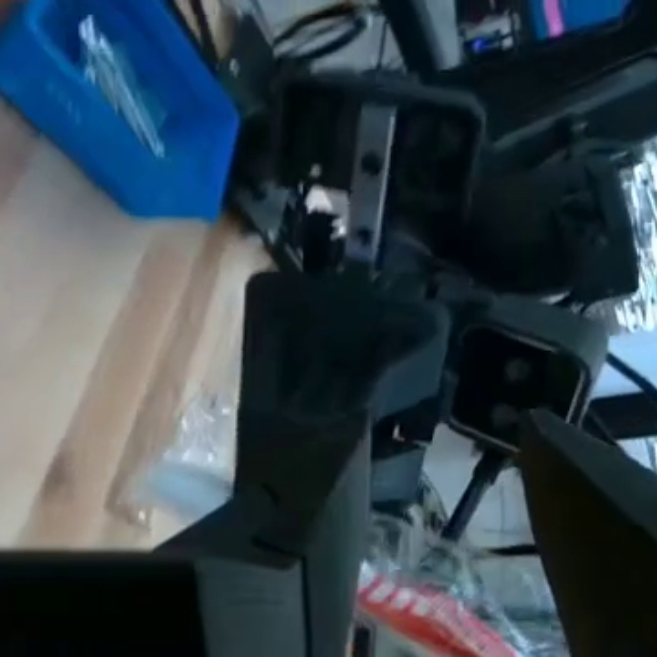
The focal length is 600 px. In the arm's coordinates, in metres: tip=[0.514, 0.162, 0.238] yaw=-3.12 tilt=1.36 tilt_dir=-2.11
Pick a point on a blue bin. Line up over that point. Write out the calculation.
Blue bin: pixel (168, 185)
Spot straight below the gripper: left of the picture
Gap right in the picture ≈ 0.081 m
Gap up in the picture ≈ 0.235 m
Picture right, in the arm's axes = (cos(yaw), sin(yaw)) = (cos(-3.12), sin(-3.12)) = (-1.000, -0.022)
Picture up, in the arm's axes = (-sin(yaw), cos(yaw)) = (0.022, -1.000)
Move = gap right · picture right + gap up · picture up = 0.081 · (-1.000, -0.022) + 0.235 · (0.022, -1.000) = (-0.076, -0.237) m
Goal = tip + move = (0.514, 0.162) + (-0.076, -0.237) = (0.438, -0.075) m
Distance to move = √((-0.076)² + (-0.237)²) = 0.249 m
Lined up before moving (within 0.02 m)? 0.249 ≥ 0.02, so no
